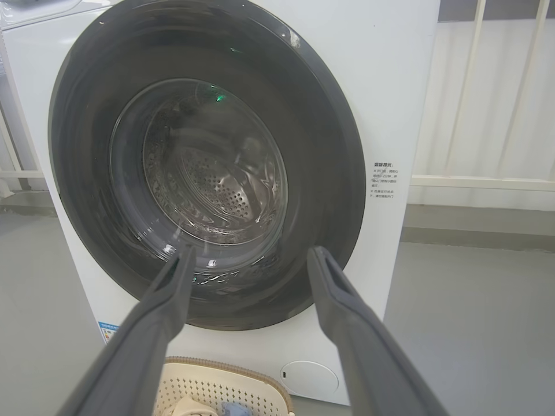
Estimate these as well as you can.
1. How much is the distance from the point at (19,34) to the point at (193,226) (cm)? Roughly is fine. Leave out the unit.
39
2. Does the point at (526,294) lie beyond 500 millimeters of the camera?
yes
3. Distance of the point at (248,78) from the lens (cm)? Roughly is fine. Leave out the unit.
32
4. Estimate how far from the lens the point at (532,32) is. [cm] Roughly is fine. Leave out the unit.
96
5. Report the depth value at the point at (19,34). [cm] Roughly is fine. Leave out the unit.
35
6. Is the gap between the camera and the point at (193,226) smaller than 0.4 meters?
no
